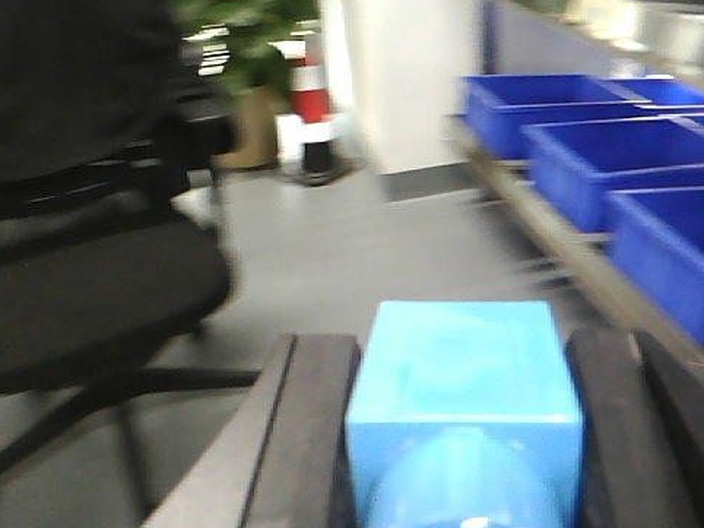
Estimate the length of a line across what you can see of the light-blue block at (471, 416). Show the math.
Physical size: about 2.9 cm
Opposite edges: (348, 413), (582, 419)
Size in pixels = sqrt((582 - 348)^2 + (419 - 413)^2) = 234 px
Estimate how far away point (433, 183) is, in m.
2.717
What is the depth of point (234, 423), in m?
0.093
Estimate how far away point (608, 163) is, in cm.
203.4
